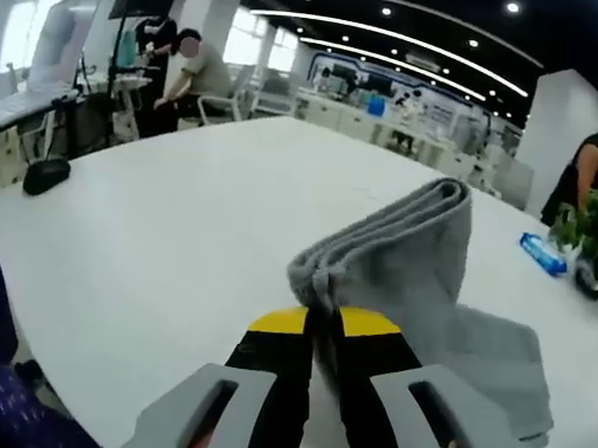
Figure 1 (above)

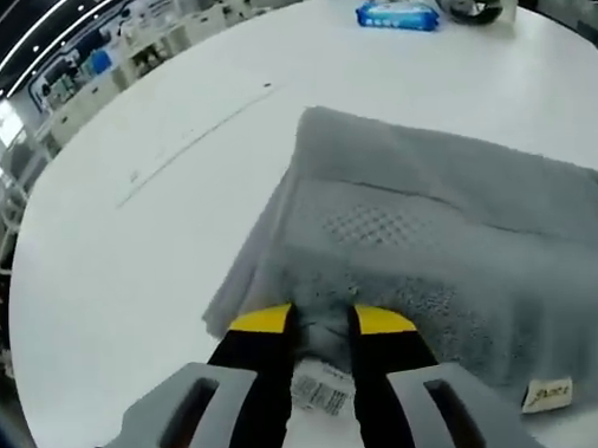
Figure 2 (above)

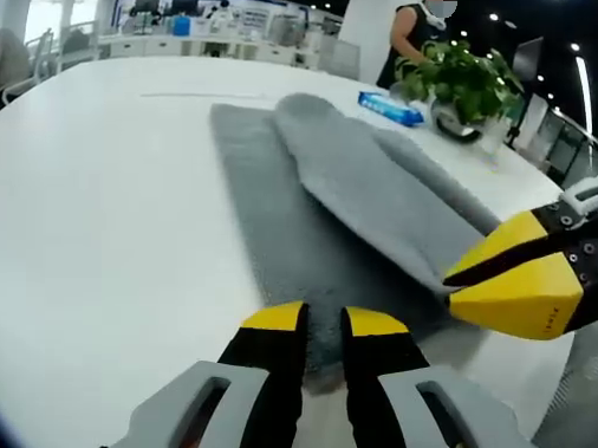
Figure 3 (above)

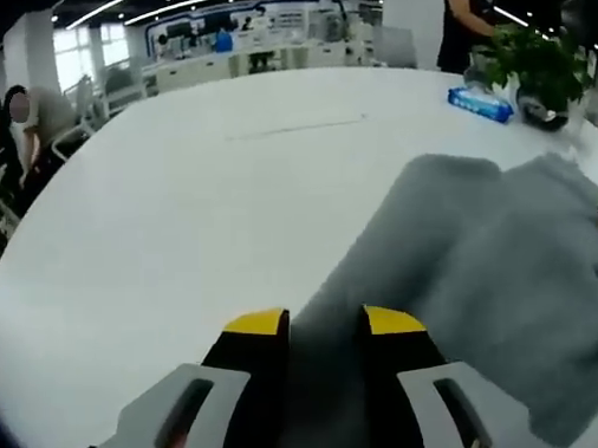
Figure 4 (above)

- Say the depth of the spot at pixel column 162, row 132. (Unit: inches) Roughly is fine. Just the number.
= 16
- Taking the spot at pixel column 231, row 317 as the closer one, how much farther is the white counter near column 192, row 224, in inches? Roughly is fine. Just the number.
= 3
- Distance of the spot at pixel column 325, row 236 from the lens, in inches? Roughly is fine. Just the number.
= 8
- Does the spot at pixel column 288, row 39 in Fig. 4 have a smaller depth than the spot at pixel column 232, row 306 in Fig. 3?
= No.
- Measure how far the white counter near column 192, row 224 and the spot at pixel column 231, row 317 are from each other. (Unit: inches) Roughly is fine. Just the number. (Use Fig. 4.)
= 4
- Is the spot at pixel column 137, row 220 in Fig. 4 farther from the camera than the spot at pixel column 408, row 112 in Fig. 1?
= No.
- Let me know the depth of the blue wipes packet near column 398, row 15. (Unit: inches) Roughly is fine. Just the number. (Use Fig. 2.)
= 13
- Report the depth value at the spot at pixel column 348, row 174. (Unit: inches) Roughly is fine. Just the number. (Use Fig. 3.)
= 9
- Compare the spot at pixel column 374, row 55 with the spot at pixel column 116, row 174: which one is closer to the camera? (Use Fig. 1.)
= spot at pixel column 116, row 174
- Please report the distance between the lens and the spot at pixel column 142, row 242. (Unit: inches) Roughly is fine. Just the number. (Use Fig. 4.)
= 8
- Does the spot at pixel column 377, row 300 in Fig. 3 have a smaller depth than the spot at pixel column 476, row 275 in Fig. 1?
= Yes.
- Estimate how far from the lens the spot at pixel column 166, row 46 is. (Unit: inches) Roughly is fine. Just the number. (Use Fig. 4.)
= 136
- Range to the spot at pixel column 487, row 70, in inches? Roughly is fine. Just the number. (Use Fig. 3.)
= 16
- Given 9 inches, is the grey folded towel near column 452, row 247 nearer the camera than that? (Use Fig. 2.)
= Yes.
